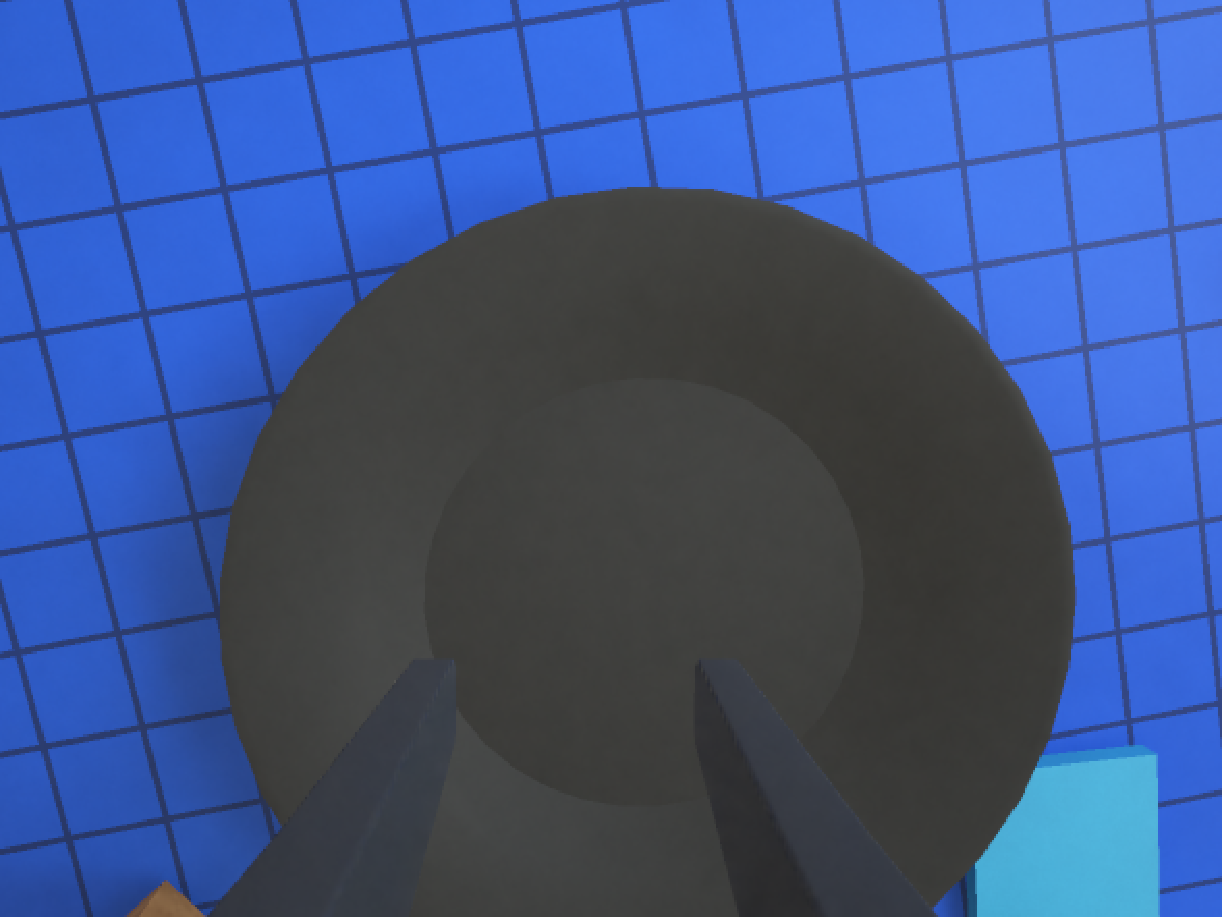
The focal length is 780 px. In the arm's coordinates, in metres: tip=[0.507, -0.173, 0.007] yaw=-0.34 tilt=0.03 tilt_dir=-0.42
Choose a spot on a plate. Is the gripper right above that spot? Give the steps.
Plate: at (642, 528)
Spot straight below the gripper: (567, 541)
Gap right in the picture ≈ 0.019 m
Gap up in the picture ≈ 0.003 m
Picture right, in the arm's axes = (cos(yaw), sin(yaw)) = (cos(-0.34), sin(-0.34)) = (0.943, -0.333)
Picture up, in the arm's axes = (-sin(yaw), cos(yaw)) = (0.333, 0.943)
Move = gap right * picture right + gap up * picture up = 0.019 * (0.943, -0.333) + 0.003 * (0.333, 0.943) = (0.019, -0.003) m
New position = tip + move = (0.507, -0.173) + (0.019, -0.003) = (0.526, -0.176) m
Distance to move = sqrt(0.019^2 + (-0.003)^2) = 0.019 m
Lined up (within 0.02 m)? 0.019 < 0.02, so yes
